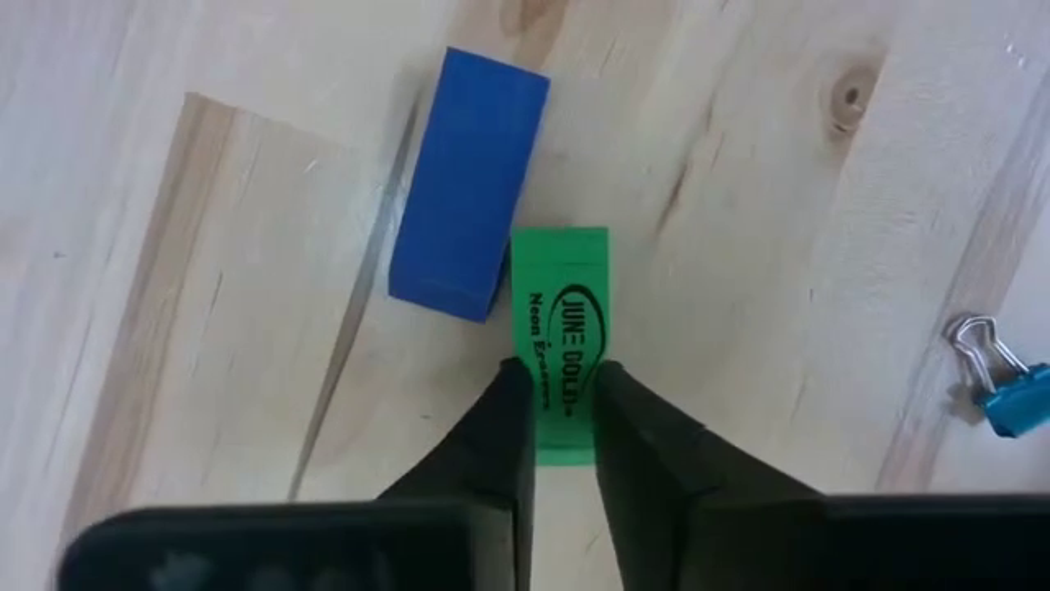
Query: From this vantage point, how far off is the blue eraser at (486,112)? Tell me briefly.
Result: Somewhere near 9.5 cm.
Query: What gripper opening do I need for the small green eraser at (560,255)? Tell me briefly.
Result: Best guess: 1.7 cm.
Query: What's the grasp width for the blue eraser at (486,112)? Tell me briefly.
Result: About 1.9 cm.
